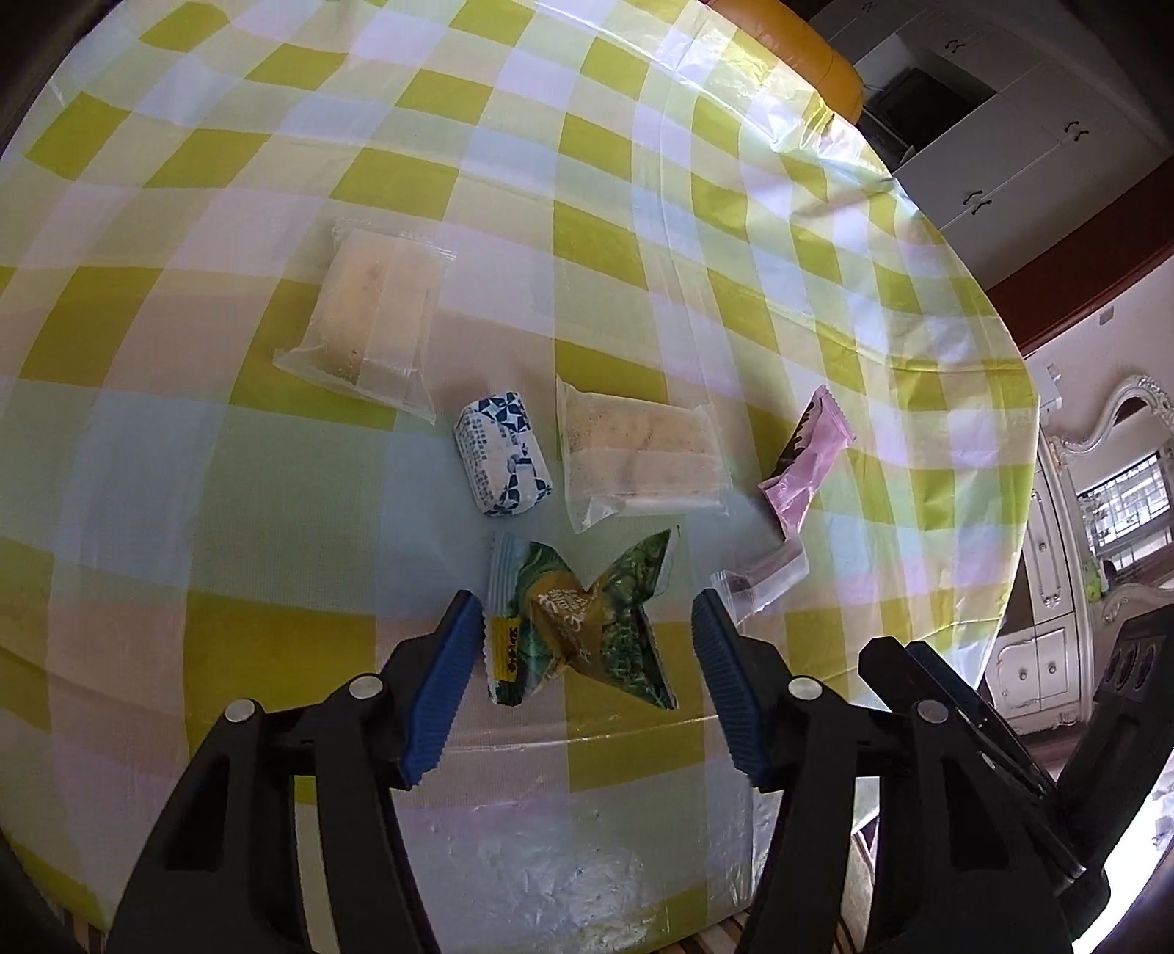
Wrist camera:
Measured along its longest side, the blue-white candy @ x=503, y=456 is about 37 mm.
Width-wise, the blue-white candy @ x=503, y=456 comes in at 23 mm.
The green packet @ x=587, y=616 appears at a camera distance of 105 mm.
Between the blue-white candy @ x=503, y=456 and the pink packet @ x=807, y=461, the distance is 149 mm.
